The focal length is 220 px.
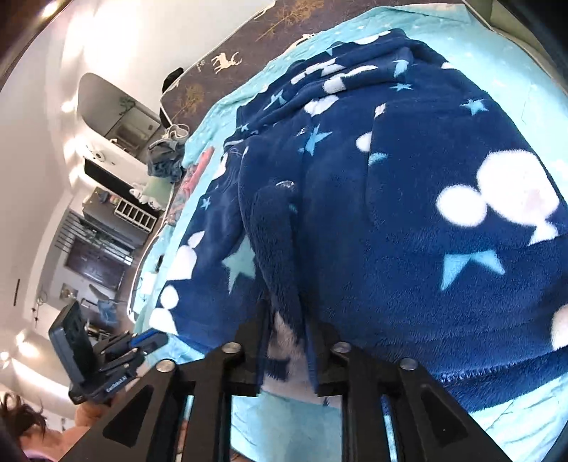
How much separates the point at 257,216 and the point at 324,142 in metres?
0.10

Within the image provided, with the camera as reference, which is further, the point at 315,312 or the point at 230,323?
the point at 230,323

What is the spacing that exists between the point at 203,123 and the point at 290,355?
1.41 m

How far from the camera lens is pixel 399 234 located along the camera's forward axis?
10.4 cm

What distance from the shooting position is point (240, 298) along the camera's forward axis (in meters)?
0.16

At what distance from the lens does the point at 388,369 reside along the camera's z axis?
65 millimetres

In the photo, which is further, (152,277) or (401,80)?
(152,277)

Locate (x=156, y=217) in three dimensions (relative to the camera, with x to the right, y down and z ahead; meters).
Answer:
(-2.579, -0.647, 3.821)

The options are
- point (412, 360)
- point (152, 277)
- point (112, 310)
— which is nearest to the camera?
point (412, 360)

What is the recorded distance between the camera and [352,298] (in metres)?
0.11

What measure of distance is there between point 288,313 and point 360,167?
10.9cm

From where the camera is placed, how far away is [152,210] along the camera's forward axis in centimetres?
374.2

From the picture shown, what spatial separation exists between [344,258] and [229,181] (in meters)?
0.21

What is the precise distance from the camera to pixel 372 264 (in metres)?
0.11

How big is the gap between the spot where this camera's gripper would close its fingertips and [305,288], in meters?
0.02

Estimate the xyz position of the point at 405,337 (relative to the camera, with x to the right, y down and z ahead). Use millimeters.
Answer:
(55, 40, 83)

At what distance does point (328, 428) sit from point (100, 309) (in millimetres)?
4852

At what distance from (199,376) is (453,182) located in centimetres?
14.9

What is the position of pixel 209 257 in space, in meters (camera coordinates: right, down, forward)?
(-0.070, 0.007, 0.195)

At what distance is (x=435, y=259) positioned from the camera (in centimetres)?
8.7

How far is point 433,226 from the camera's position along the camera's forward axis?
0.301ft

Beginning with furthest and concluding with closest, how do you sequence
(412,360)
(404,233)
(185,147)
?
1. (185,147)
2. (404,233)
3. (412,360)

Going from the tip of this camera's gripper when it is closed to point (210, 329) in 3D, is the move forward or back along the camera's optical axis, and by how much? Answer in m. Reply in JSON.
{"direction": "forward", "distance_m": 0.031}

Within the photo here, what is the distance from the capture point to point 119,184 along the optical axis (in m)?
2.96

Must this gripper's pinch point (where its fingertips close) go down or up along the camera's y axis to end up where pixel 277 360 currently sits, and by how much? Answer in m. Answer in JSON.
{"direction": "down", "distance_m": 0.032}

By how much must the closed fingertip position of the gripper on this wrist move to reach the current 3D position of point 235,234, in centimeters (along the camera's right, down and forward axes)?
(-4.6, -5.0, 6.3)

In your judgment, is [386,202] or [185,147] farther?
[185,147]
